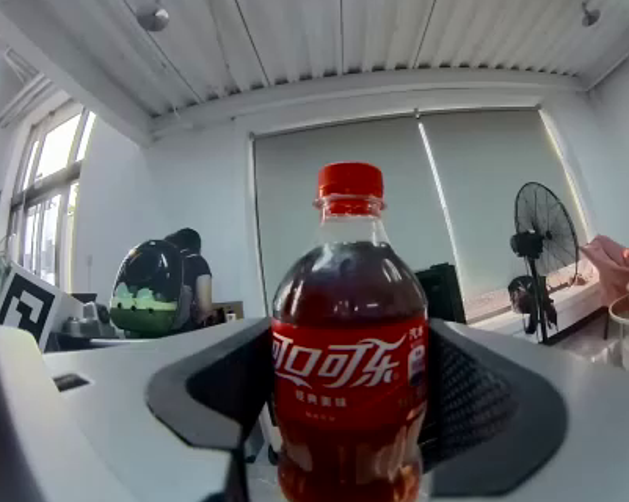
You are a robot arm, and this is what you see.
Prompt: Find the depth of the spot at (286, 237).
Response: I'd estimate 2.23 meters.

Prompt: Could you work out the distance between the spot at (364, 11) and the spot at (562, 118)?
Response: Roughly 2.86 meters in a straight line.

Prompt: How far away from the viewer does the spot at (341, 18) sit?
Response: 1.28 meters, roughly.

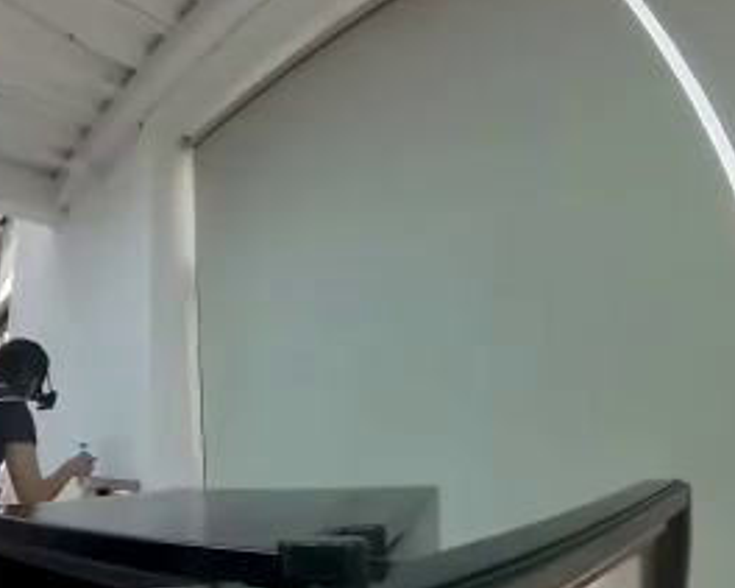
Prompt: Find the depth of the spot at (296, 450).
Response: I'd estimate 1.31 meters.

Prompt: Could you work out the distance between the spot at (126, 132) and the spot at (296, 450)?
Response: Roughly 1.89 meters in a straight line.

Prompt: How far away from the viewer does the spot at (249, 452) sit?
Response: 1.41 meters, roughly.

